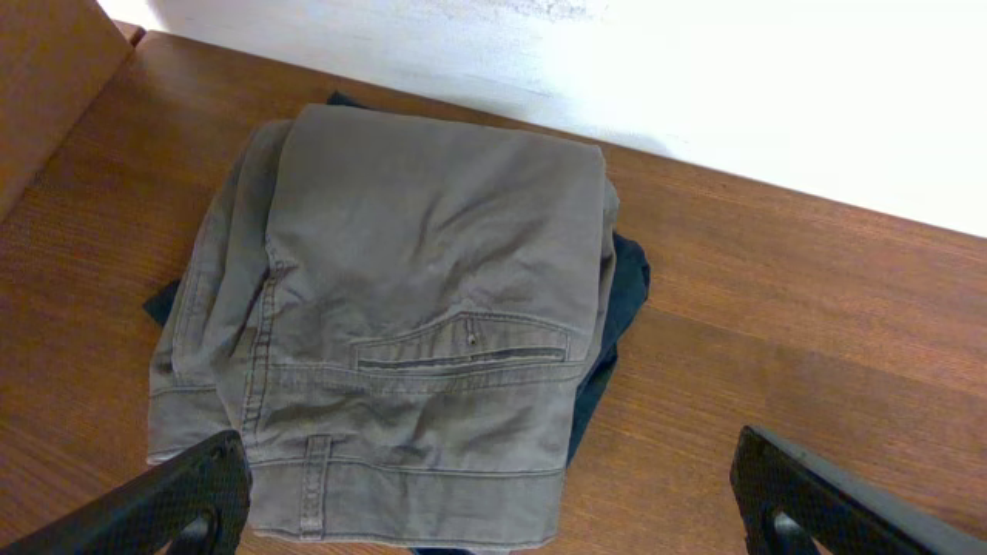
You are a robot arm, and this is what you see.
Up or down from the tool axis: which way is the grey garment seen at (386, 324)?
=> Down
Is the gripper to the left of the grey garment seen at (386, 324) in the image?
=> No
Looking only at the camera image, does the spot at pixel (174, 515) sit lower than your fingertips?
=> Yes
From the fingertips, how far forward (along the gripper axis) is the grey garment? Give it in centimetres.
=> 19.2 centimetres
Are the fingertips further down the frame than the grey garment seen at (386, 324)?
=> Yes
